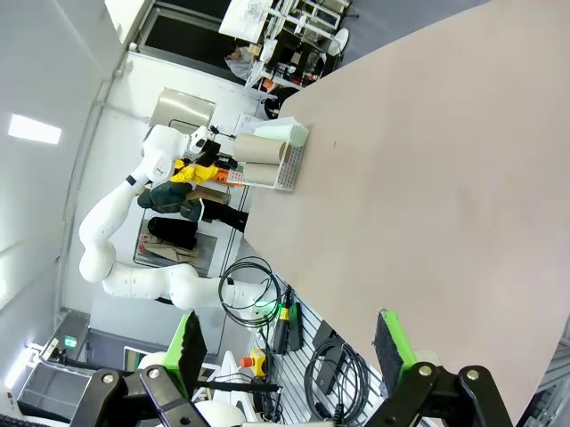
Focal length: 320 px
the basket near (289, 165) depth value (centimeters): 89
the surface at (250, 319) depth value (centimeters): 115
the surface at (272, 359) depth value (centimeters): 106
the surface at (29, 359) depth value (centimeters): 260
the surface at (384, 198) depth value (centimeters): 52
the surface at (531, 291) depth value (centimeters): 25
